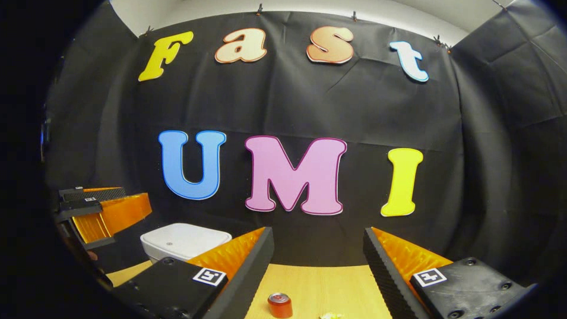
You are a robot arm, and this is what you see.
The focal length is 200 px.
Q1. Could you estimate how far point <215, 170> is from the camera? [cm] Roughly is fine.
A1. 67cm

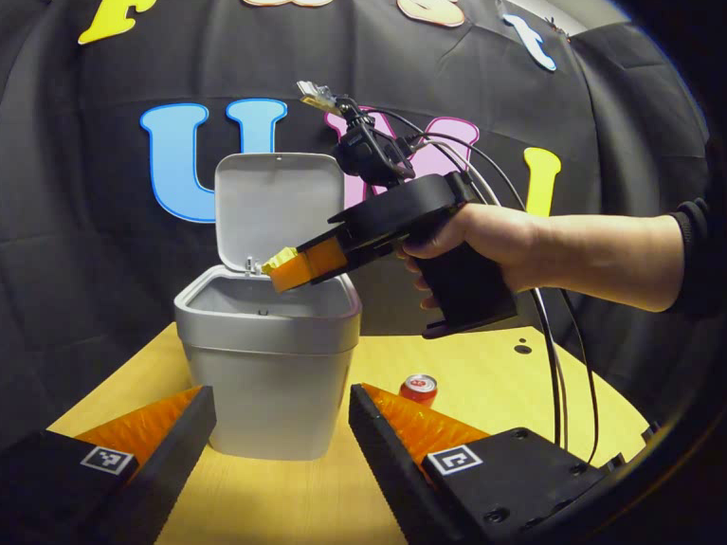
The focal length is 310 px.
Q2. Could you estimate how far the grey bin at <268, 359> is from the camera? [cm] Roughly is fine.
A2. 30cm

